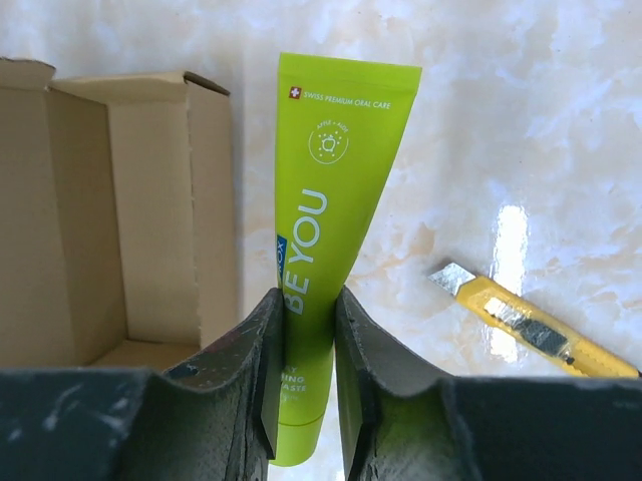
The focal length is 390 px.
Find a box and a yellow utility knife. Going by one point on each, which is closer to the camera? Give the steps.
Box: pixel (118, 275), depth ~ 29.0 cm
Yellow utility knife: pixel (505, 311), depth ~ 23.5 cm
Compare the depths: 23.5 < 29.0
Answer: yellow utility knife
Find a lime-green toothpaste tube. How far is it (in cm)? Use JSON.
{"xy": [342, 109], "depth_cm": 11.2}
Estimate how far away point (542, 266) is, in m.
0.236
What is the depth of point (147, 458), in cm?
3.8
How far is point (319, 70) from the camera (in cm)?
11.0
